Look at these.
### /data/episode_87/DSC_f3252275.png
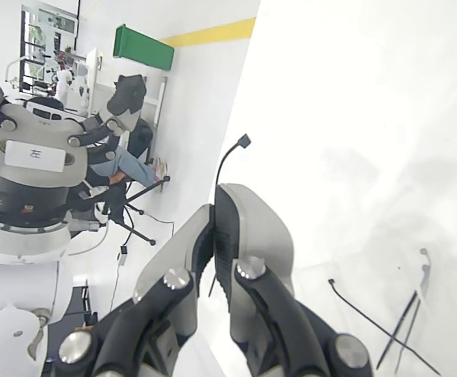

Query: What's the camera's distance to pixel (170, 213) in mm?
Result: 2184
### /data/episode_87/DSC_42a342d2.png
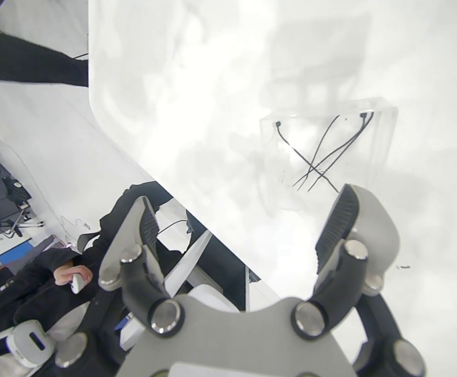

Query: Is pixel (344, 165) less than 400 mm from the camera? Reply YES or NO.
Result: YES
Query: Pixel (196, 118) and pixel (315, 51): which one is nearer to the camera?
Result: pixel (315, 51)
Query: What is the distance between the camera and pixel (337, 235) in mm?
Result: 83
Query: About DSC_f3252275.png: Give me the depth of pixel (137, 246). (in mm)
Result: 2848
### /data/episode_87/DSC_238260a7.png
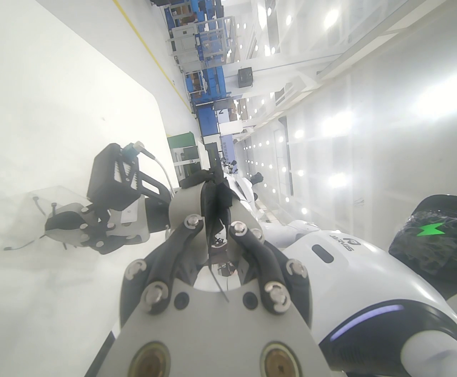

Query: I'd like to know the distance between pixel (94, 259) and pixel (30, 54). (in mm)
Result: 359
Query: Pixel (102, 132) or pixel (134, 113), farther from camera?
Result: pixel (134, 113)
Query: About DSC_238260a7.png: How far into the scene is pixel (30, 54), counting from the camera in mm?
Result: 256
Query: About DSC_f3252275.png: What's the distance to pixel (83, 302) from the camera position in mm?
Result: 4505
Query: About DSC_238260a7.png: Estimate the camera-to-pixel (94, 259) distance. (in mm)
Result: 301
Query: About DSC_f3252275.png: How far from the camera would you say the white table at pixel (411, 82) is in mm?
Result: 228
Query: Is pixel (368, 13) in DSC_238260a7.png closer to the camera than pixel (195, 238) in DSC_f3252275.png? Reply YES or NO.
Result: NO
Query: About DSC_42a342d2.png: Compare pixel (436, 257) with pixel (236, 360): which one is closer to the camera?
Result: pixel (236, 360)
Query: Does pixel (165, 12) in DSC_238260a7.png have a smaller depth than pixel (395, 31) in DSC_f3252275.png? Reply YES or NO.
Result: NO
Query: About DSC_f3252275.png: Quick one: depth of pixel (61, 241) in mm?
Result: 257
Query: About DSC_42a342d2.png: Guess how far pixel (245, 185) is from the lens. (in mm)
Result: 243
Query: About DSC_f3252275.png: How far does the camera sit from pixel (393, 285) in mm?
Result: 216
